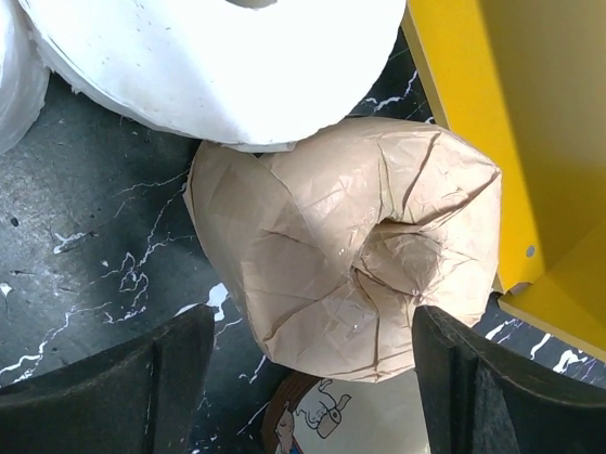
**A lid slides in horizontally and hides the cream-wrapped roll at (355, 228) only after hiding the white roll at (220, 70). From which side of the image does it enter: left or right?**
Left

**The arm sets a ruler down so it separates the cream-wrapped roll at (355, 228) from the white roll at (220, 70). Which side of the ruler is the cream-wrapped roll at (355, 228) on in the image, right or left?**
Right

